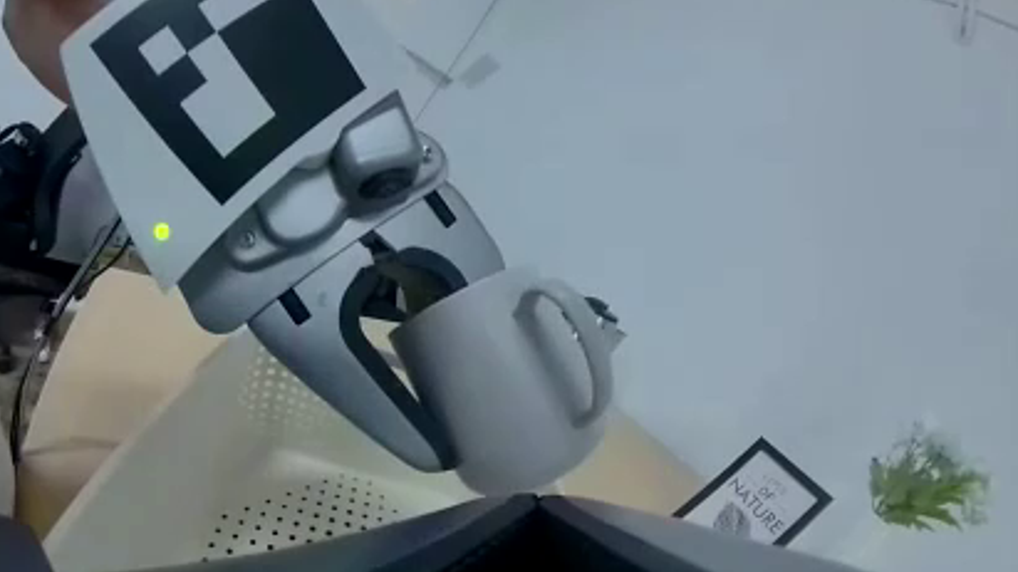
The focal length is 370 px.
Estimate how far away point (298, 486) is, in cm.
30.3
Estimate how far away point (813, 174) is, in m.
0.744
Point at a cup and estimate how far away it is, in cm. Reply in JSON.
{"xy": [489, 377], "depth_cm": 14.3}
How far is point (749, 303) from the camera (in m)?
0.808
